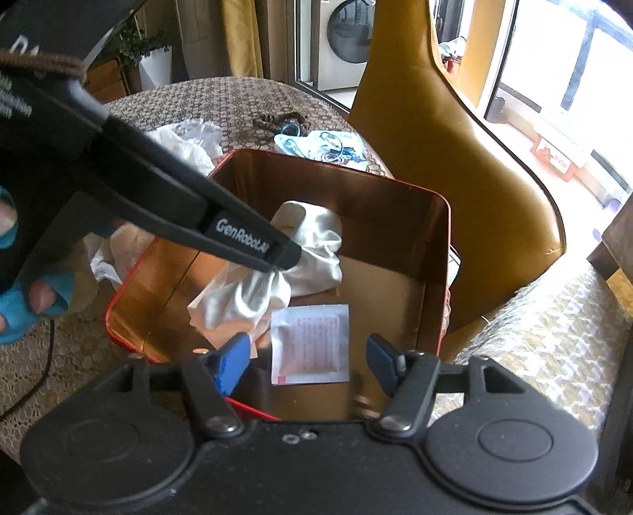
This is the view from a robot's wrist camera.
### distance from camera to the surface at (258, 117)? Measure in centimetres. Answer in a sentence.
The camera is separated from the surface at (258, 117) by 34.8 cm.

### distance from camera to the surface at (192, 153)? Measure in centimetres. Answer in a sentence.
The camera is separated from the surface at (192, 153) by 28.1 cm.

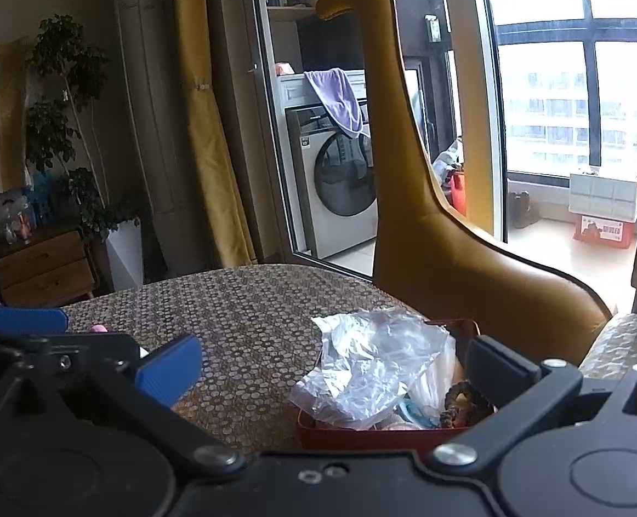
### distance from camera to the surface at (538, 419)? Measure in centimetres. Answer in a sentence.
The camera is separated from the surface at (538, 419) by 7.0 cm.

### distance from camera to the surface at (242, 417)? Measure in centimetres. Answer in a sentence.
The camera is separated from the surface at (242, 417) by 44.3 cm.

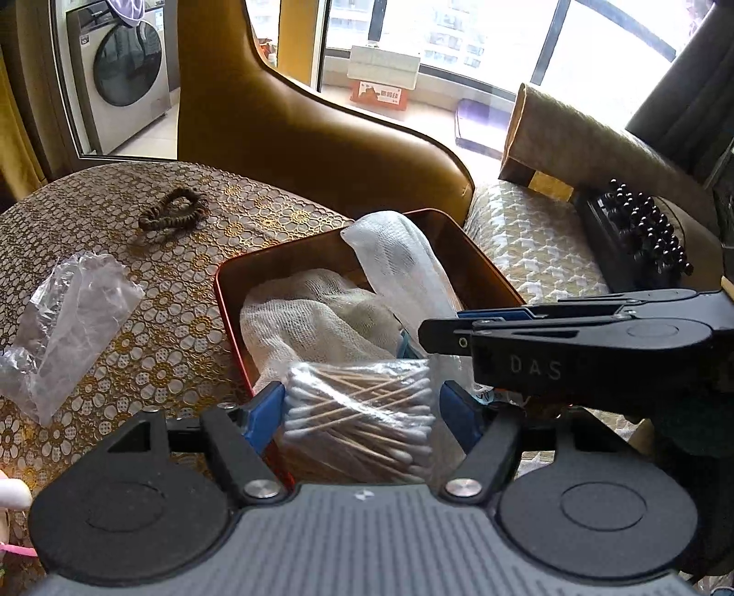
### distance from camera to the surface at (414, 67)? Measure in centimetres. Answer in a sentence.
The camera is separated from the surface at (414, 67) by 158.6 cm.

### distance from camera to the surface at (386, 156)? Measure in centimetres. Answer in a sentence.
The camera is separated from the surface at (386, 156) by 53.7 cm.

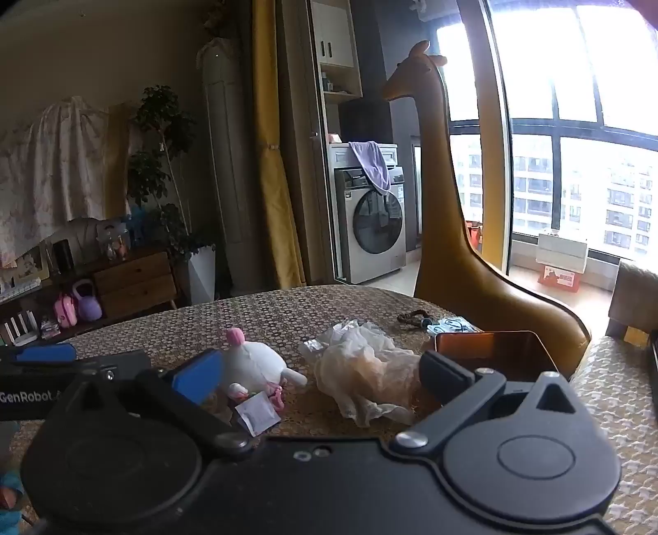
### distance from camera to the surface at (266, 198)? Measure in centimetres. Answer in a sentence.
The camera is separated from the surface at (266, 198) by 169.1 cm.

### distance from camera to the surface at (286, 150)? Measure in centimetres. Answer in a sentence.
The camera is separated from the surface at (286, 150) by 168.9 cm.

